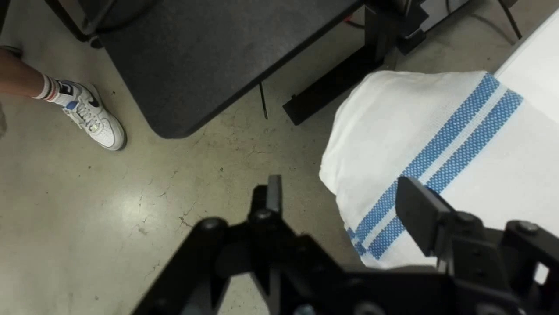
Q: between point <436, 171> and point <50, 283> which is further from camera
A: point <50, 283>
Q: Point to the blue-striped white towel. If it isn't there, say "can't see it".
A: <385, 127>
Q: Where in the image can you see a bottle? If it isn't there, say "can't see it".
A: can't see it
